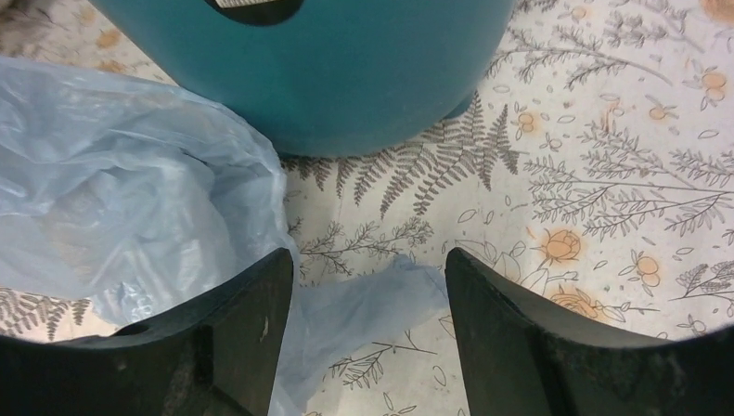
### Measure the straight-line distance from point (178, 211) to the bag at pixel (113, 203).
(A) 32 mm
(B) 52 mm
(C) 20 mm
(A)

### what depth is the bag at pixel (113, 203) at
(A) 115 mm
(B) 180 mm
(B)

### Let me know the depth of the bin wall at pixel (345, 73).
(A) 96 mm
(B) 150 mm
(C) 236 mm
(B)

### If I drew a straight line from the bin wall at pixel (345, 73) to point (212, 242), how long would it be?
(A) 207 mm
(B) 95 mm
(B)

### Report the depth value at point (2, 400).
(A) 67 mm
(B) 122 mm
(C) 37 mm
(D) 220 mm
(C)

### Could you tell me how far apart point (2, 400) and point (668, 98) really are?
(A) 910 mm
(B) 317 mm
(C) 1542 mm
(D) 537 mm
(B)

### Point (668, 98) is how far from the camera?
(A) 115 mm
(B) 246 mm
(B)

